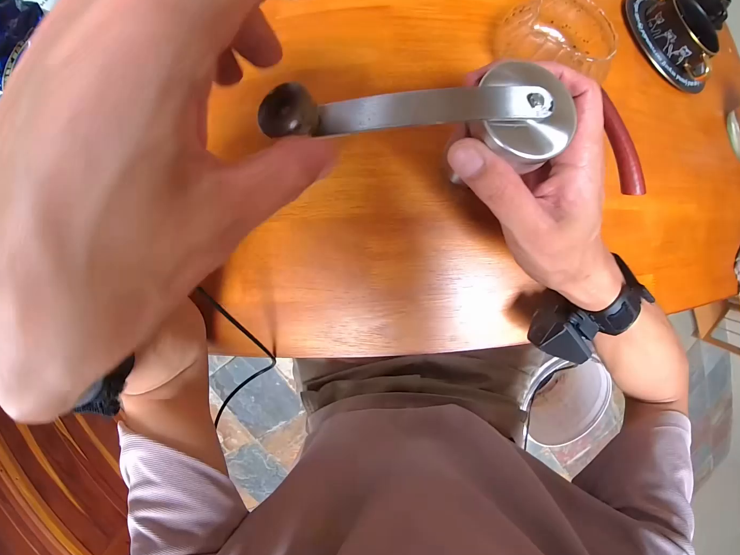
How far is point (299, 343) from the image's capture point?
275mm

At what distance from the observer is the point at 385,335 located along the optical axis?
0.27 m

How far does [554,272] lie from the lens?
165 mm

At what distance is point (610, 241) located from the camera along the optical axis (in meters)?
0.25

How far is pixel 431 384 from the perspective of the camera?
443mm

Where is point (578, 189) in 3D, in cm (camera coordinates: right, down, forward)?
(10.1, -4.2, 13.3)

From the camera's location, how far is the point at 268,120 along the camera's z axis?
116 millimetres

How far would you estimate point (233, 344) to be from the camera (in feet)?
0.94

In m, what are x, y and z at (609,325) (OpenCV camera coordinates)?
(0.170, 0.038, 0.190)

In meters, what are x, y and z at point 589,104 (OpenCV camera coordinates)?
(0.105, -0.083, 0.117)

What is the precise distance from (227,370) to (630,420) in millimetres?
1183

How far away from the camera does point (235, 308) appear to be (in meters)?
0.27

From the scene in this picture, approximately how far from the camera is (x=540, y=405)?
2.995 ft
